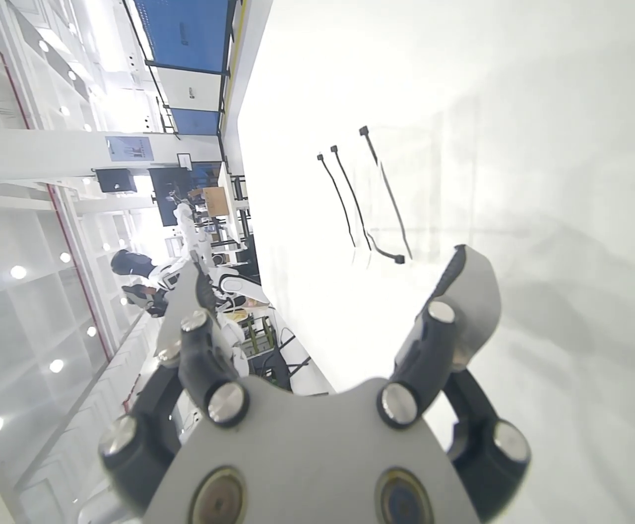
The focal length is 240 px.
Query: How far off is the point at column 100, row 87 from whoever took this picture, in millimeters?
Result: roughly 4348 millimeters
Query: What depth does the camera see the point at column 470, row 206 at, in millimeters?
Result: roughly 137 millimeters
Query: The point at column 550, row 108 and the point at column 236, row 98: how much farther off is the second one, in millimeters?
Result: roughly 3010 millimeters
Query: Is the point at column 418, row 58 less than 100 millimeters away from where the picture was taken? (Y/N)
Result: N
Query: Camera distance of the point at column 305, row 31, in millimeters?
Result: roughly 247 millimeters
